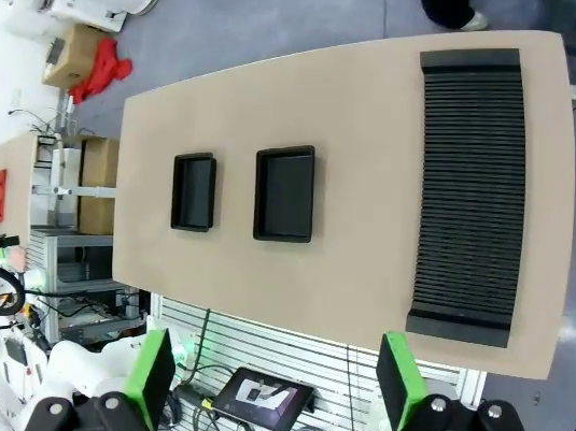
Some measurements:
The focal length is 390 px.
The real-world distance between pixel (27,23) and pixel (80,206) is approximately 1.88 m.
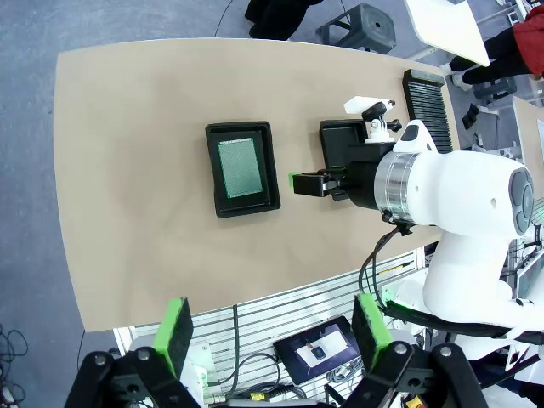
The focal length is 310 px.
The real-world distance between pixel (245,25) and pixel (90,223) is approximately 1.51 m.
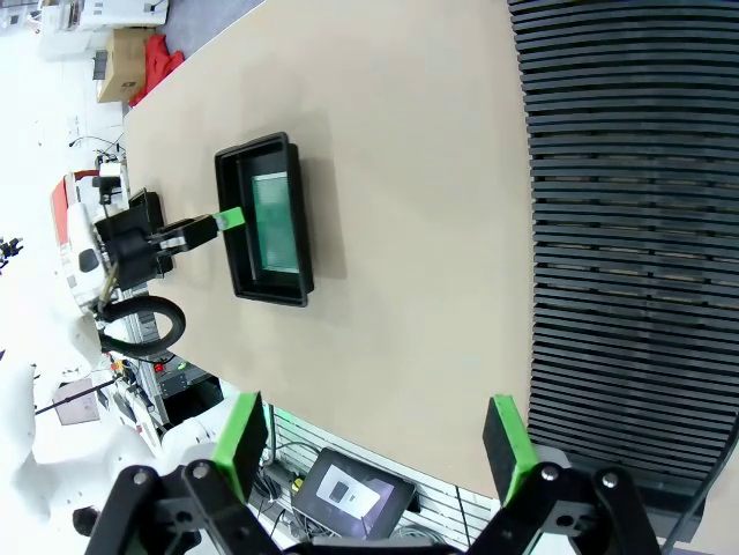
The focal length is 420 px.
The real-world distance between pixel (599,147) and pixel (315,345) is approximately 0.41 m.
